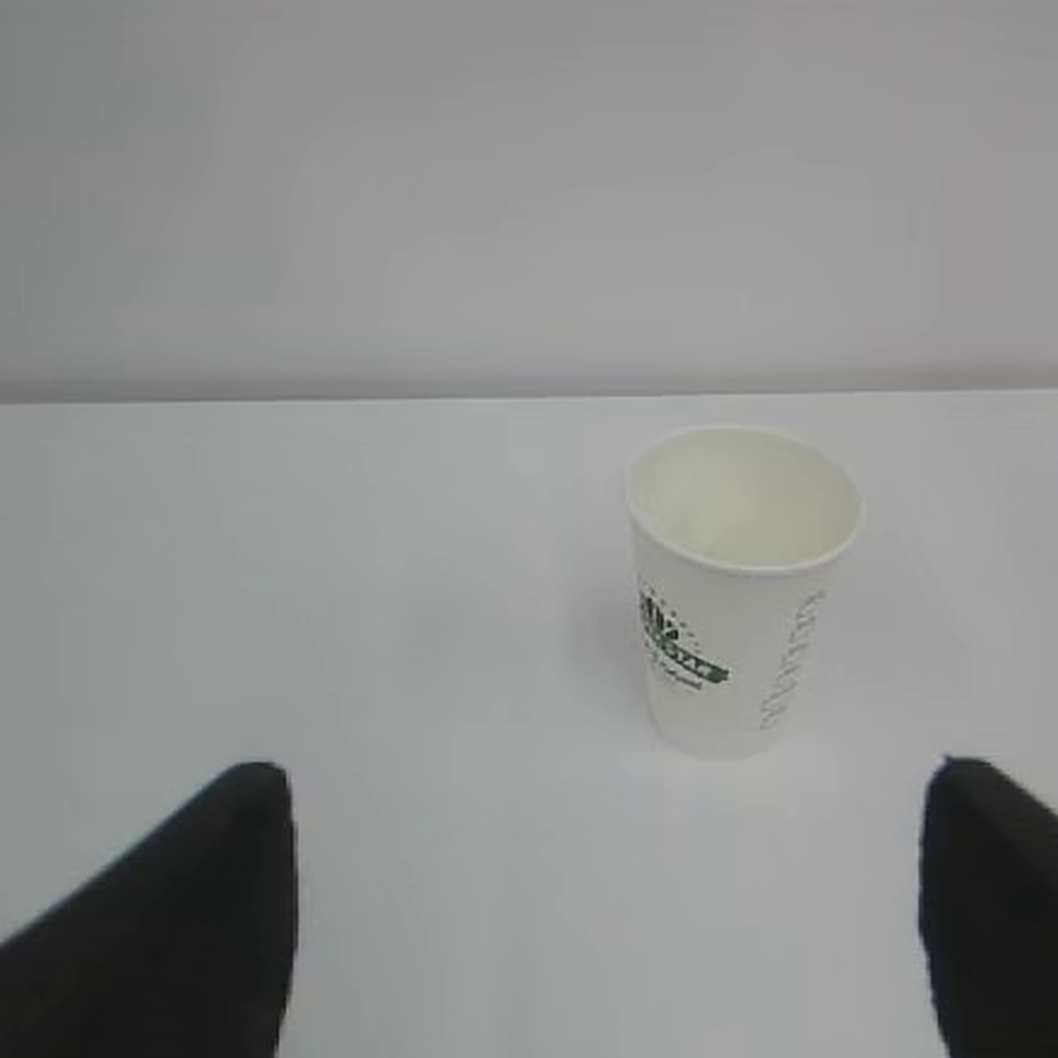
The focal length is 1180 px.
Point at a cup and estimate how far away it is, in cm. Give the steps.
Location: (744, 518)
Opposite edges: (736, 426), (770, 741)
Size in the image = sqrt((770 - 736)^2 + (741 - 426)^2) = 317 px
True size ≈ 12.8 cm
Depth = focal length * true size / size in the image = 1180 * 12.8 / 317 = 47.6 cm
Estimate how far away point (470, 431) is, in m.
0.66
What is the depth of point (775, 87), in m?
0.59
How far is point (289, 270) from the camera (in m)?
0.65
